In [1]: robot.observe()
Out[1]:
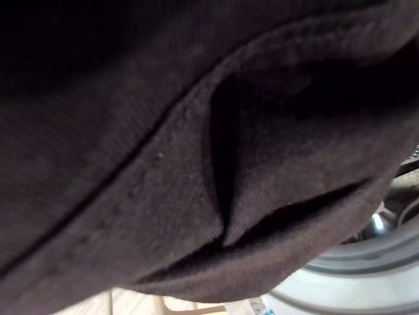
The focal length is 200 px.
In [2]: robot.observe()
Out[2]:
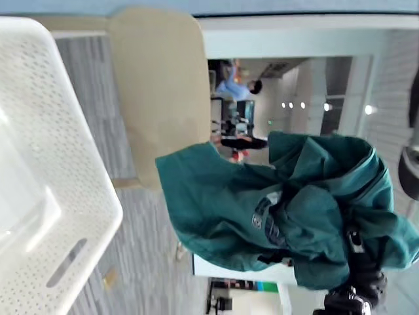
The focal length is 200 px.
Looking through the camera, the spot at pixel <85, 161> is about 37.3 cm away.
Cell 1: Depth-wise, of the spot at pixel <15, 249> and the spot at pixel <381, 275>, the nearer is the spot at pixel <15, 249>.
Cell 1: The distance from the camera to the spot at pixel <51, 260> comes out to 4.9 cm.
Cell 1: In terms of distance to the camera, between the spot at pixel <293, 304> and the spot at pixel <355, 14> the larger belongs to the spot at pixel <293, 304>.
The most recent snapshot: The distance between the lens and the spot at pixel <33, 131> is 33.6 cm.
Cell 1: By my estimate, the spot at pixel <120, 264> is 6.0 cm from the camera.
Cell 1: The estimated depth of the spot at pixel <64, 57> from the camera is 4.0 cm.
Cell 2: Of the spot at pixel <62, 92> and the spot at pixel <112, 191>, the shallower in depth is the spot at pixel <62, 92>.
